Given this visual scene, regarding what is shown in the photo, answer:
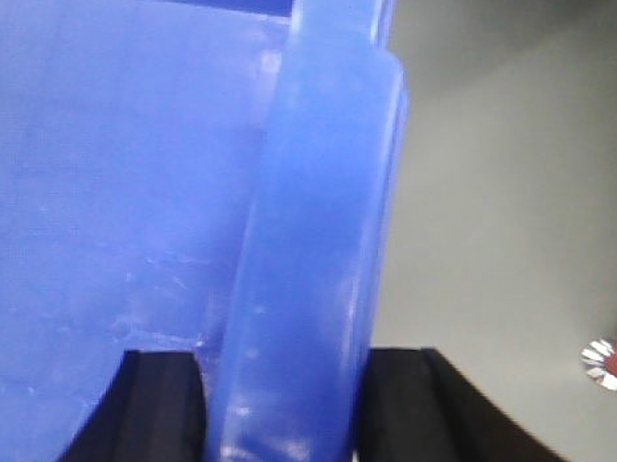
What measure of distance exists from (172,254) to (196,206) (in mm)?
21

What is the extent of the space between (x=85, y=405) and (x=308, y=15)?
0.613 ft

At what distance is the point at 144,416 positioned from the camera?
9.0 cm

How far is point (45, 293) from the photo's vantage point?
25.6cm

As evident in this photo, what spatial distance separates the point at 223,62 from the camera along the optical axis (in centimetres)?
28.0

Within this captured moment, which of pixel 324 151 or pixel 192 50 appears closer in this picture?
pixel 324 151

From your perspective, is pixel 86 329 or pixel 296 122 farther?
pixel 86 329

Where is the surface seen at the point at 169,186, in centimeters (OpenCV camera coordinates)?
(-5.6, -1.8, 26.0)

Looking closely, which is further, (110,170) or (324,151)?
(110,170)

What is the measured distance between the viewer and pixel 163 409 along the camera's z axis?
9.1 cm

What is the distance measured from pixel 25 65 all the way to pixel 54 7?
1.21 inches

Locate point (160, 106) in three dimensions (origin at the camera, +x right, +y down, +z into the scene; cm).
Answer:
(-6.2, -5.2, 27.0)

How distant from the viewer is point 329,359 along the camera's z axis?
0.341 ft

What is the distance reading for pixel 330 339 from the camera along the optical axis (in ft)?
0.345

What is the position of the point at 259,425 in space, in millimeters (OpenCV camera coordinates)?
(-7, 30, 100)

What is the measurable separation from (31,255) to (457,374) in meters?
0.207

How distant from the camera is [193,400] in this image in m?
0.097

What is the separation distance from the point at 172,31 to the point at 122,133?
0.179 feet

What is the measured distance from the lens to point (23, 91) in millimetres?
275

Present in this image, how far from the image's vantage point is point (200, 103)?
273mm
